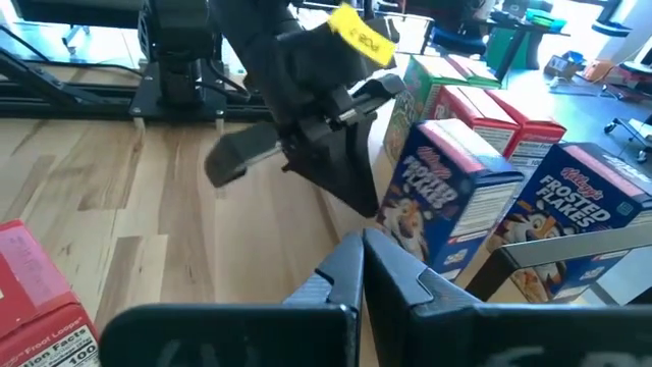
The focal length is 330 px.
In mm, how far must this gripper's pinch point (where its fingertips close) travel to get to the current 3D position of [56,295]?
139

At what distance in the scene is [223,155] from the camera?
192 mm

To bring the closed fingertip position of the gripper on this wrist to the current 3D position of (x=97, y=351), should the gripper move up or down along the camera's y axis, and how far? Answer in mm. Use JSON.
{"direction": "down", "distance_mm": 66}

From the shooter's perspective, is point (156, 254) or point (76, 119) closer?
point (156, 254)

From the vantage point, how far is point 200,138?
460 millimetres

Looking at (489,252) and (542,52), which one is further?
(542,52)

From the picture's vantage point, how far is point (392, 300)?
70mm

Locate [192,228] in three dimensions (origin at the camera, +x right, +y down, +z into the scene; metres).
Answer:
(-0.143, 0.046, 0.336)

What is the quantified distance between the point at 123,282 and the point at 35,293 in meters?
0.15

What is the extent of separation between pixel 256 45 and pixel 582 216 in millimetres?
262

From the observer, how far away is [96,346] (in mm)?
163

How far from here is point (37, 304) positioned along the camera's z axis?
0.14 m

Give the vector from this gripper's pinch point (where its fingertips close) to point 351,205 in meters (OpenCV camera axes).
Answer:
(0.005, -0.001, 0.150)

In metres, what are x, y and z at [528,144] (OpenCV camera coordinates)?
(0.166, -0.033, 0.279)

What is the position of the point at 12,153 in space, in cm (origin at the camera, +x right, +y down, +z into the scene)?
(-36.5, -3.4, 37.4)

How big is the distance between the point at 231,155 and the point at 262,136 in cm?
2.3

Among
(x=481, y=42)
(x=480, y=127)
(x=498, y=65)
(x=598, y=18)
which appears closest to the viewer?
(x=480, y=127)

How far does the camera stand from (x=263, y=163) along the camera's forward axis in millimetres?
440

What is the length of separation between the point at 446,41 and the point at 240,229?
323.1 cm

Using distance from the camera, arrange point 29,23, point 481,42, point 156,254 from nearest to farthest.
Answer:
point 156,254
point 29,23
point 481,42

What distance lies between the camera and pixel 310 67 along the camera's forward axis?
0.22 meters

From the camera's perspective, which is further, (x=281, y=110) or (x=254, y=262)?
(x=254, y=262)

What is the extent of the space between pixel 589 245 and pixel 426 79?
8.99 inches

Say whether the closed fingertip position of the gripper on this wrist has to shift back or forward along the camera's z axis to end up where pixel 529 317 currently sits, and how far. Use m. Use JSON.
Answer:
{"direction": "back", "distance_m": 0.074}

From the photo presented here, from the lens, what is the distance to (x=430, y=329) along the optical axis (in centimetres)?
5.1

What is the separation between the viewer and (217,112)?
1.566 ft

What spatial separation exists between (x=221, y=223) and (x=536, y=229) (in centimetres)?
29.4
